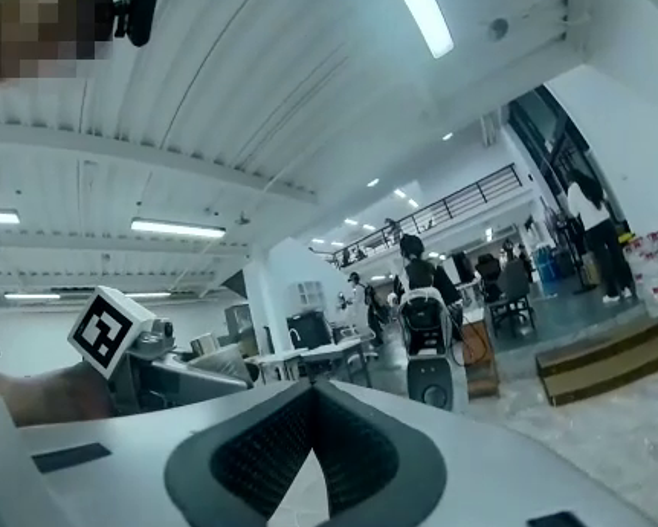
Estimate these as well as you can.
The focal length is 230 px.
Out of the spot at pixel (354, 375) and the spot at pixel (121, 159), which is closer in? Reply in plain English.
When the spot at pixel (354, 375) and the spot at pixel (121, 159) are compared by distance to the camera, the closer is the spot at pixel (121, 159).

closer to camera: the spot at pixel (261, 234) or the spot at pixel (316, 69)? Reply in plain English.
Of the two, the spot at pixel (261, 234) and the spot at pixel (316, 69), the one nearest the camera is the spot at pixel (316, 69).

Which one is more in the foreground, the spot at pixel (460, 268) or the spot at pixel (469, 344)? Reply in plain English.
In the comparison between the spot at pixel (460, 268) and the spot at pixel (469, 344), the closer to the camera is the spot at pixel (469, 344).

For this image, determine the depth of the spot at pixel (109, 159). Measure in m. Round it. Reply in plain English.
Relative to the camera, the spot at pixel (109, 159) sits at a depth of 1.3 meters.

